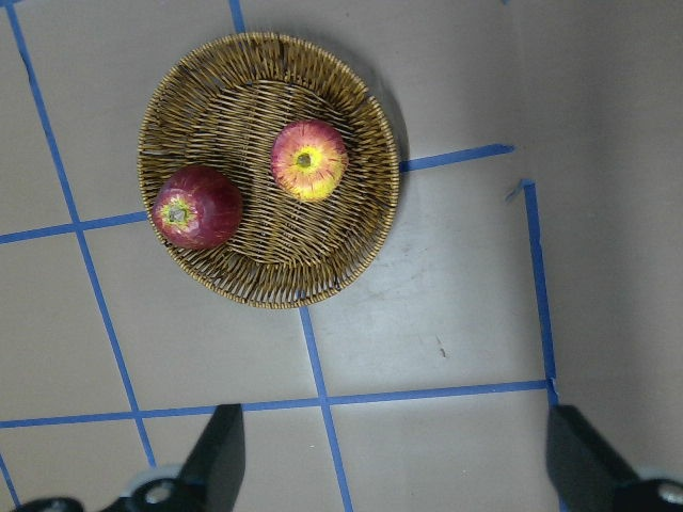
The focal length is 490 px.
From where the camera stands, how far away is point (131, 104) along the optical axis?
0.50 meters

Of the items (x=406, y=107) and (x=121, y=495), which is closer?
(x=406, y=107)

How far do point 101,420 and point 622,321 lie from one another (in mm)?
594

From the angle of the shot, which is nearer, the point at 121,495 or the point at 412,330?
the point at 412,330

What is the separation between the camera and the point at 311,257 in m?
0.49

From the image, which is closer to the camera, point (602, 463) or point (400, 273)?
point (602, 463)

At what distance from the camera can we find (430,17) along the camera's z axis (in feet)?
1.41

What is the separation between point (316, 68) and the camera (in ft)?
1.41

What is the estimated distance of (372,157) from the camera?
0.45 meters

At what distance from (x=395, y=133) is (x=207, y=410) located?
37.7 centimetres

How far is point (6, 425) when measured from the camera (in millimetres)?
635

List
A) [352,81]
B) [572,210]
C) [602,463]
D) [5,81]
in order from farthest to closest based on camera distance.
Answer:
[5,81]
[572,210]
[352,81]
[602,463]

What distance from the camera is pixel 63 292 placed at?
1.865 feet

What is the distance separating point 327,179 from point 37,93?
342mm

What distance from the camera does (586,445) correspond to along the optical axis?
0.12m

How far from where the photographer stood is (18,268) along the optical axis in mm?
571

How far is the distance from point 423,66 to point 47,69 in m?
0.38

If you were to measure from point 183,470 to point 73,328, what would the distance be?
54.4cm

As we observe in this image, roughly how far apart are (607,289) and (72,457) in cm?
65.7

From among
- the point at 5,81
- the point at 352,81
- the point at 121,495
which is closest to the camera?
the point at 352,81

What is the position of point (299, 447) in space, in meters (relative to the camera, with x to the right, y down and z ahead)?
(-0.053, 0.220, 0.564)

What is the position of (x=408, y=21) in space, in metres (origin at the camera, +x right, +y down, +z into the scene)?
(0.055, -0.205, 0.434)

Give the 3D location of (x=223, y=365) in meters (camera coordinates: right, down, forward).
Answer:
(-0.138, 0.124, 0.554)
